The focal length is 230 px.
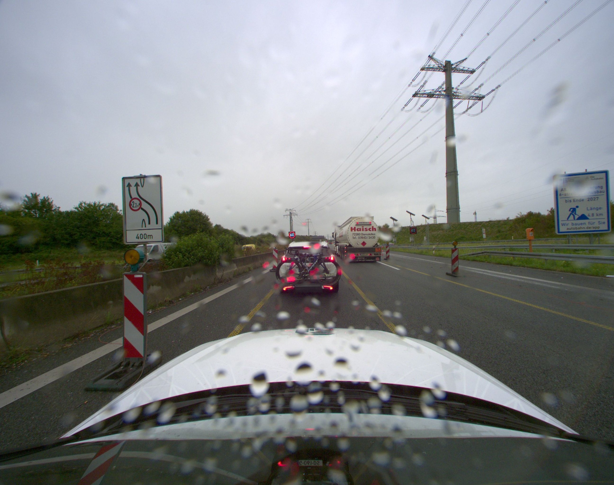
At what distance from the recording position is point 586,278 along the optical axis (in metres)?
8.63

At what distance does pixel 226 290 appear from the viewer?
24.3ft

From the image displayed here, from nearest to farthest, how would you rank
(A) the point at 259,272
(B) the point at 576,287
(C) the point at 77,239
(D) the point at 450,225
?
1. (B) the point at 576,287
2. (A) the point at 259,272
3. (C) the point at 77,239
4. (D) the point at 450,225

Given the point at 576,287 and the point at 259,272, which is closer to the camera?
the point at 576,287

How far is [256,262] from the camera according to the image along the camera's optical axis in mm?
14285

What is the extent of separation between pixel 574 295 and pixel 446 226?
64.7m

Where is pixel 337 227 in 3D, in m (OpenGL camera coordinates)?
(3.20, 1.69, -28.10)

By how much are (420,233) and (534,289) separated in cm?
6707

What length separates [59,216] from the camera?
142 ft

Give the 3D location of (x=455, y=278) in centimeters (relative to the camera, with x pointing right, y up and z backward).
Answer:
(579, -150, -925)

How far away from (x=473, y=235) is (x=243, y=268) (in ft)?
195

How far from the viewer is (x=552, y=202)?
649 inches

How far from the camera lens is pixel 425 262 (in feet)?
51.5

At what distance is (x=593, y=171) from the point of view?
618 inches

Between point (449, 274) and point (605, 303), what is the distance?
4928mm

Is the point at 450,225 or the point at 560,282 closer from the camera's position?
the point at 560,282

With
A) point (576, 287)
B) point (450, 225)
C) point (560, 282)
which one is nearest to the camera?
point (576, 287)

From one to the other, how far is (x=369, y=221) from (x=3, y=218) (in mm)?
59035

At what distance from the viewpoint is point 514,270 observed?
36.0 ft

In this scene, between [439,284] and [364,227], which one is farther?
[364,227]

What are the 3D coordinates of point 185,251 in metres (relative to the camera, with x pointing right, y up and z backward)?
(-4.22, -0.36, -7.71)

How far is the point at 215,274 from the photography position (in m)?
8.94

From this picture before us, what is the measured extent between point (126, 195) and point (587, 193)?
2620cm
